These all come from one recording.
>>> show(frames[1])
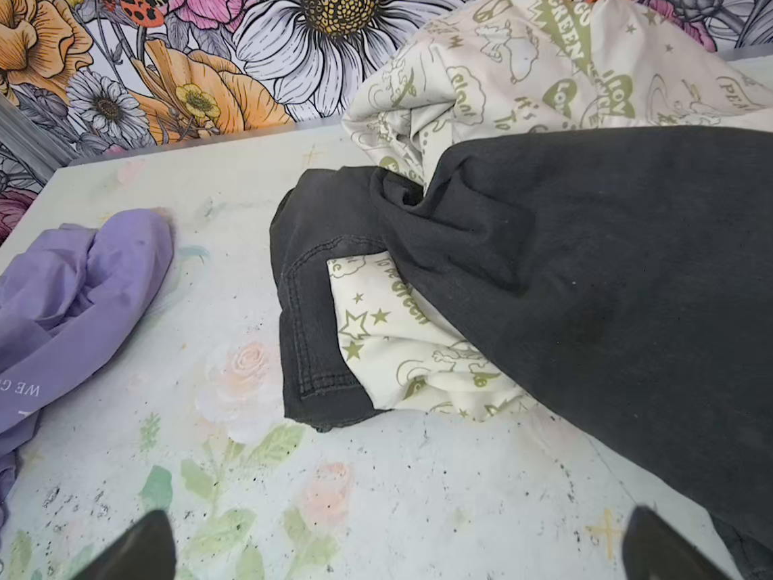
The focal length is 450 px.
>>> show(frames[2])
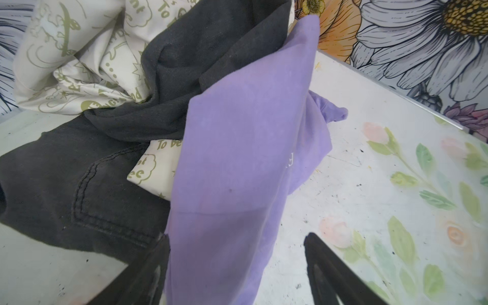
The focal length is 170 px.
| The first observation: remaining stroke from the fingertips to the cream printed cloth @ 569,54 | 274 millimeters. |
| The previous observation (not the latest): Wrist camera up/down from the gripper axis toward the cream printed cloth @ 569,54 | Up. |
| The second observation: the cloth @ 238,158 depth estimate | 132 millimeters. |
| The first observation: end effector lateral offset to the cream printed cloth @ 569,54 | Right: 121 millimeters. |
